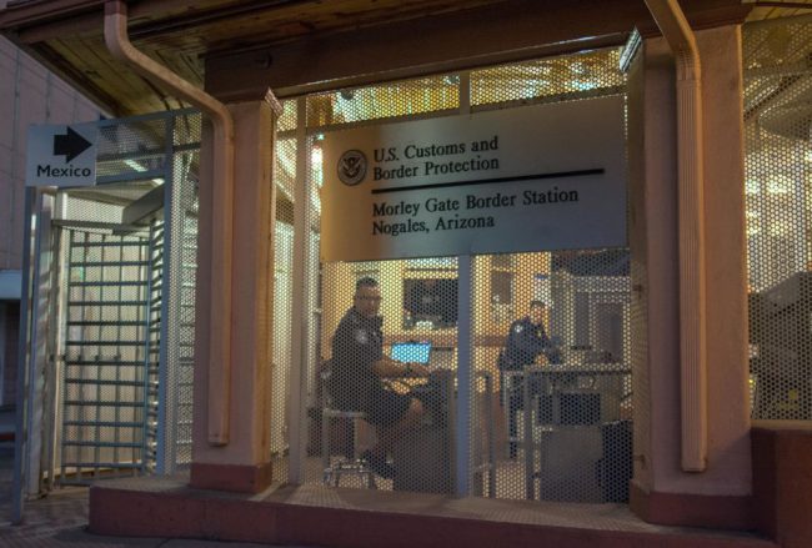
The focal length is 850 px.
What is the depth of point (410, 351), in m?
5.805
